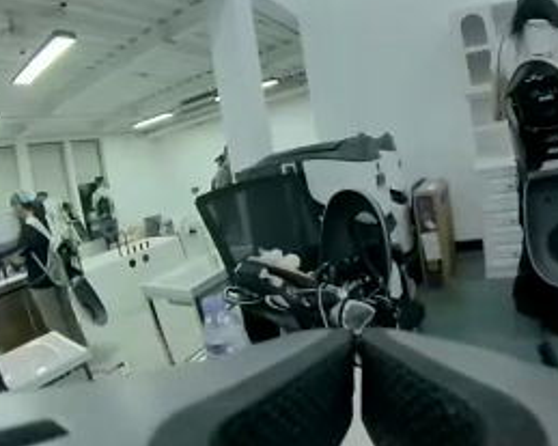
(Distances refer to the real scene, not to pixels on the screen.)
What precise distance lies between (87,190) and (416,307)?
6.075 metres

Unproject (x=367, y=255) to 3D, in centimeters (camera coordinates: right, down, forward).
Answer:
(28.2, 11.0, 103.2)

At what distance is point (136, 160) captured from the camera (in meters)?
5.846

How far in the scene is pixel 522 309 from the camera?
1.413m

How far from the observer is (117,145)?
5.699 meters

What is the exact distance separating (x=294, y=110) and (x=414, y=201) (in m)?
3.411

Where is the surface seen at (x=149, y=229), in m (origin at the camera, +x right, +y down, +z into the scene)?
(-2.105, 0.136, 5.347)

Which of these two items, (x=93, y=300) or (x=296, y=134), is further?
(x=296, y=134)

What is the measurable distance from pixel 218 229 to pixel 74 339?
235.9cm

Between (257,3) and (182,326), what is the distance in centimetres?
271.3

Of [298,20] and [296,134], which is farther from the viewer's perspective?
[296,134]

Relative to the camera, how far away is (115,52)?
3320mm

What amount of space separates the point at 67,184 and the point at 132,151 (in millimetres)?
1285

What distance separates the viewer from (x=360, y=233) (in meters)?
1.265

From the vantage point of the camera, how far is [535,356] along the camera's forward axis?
3.650 feet

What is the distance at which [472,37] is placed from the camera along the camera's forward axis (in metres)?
1.733

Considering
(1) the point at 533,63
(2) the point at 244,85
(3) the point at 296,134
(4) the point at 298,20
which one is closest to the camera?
(1) the point at 533,63

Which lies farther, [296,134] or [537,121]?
[296,134]

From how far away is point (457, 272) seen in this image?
2.069 m

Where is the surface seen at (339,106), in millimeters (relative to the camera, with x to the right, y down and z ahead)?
(493, -989, 2603)

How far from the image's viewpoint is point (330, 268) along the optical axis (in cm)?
106.0

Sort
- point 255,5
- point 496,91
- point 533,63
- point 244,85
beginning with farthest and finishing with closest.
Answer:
point 255,5 > point 244,85 > point 496,91 > point 533,63

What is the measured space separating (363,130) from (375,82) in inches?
16.18
